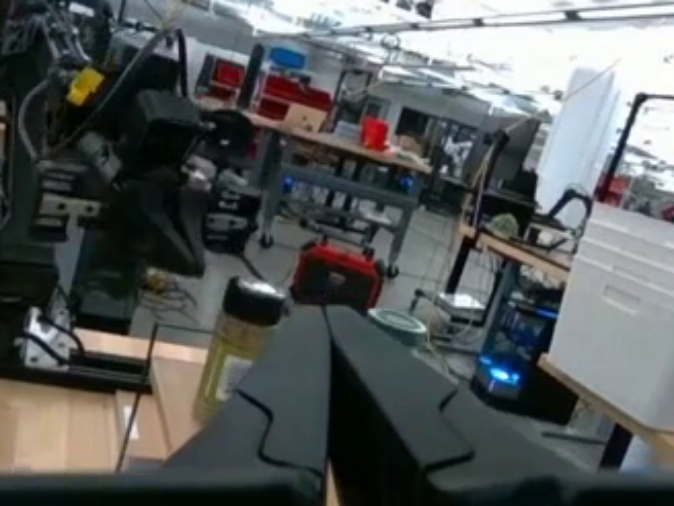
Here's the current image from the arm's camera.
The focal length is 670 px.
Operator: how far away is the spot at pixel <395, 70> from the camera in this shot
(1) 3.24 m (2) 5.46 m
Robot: 2
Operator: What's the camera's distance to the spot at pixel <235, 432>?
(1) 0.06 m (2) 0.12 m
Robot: 1
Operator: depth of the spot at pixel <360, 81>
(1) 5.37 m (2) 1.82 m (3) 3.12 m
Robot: 1
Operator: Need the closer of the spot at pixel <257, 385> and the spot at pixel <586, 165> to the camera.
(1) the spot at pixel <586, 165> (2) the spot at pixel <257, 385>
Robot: 2
